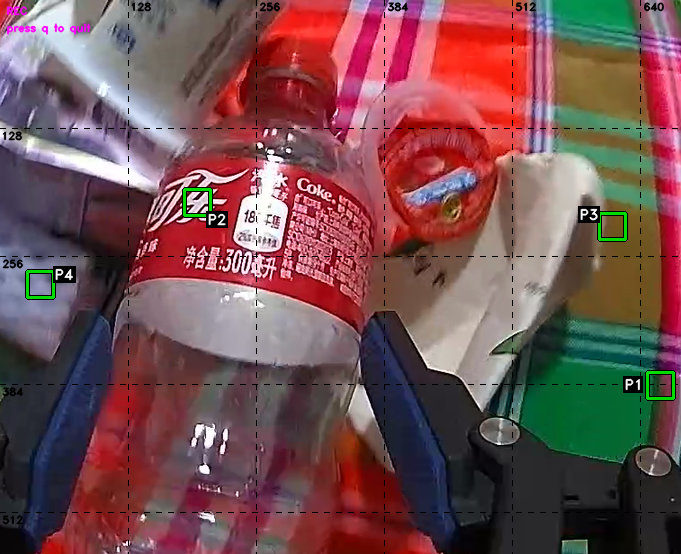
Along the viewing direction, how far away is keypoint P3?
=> 6.8 inches
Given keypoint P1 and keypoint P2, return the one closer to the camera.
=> keypoint P2
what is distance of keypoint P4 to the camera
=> 5.8 inches
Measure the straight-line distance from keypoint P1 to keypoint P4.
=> 7.5 inches
